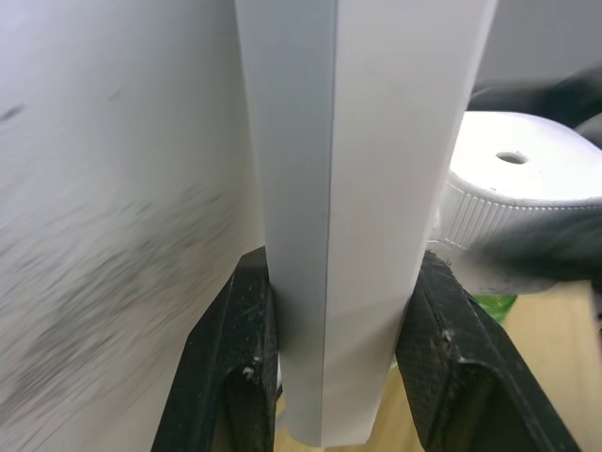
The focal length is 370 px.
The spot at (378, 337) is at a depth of 75 mm.
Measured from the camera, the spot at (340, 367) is 82 mm away.
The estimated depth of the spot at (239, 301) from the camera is 68 mm.
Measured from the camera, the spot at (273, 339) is 72 mm away.
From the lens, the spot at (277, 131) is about 55 mm away.
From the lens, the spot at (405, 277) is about 66 mm away.
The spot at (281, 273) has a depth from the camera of 68 mm.
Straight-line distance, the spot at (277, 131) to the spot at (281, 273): 26 mm.
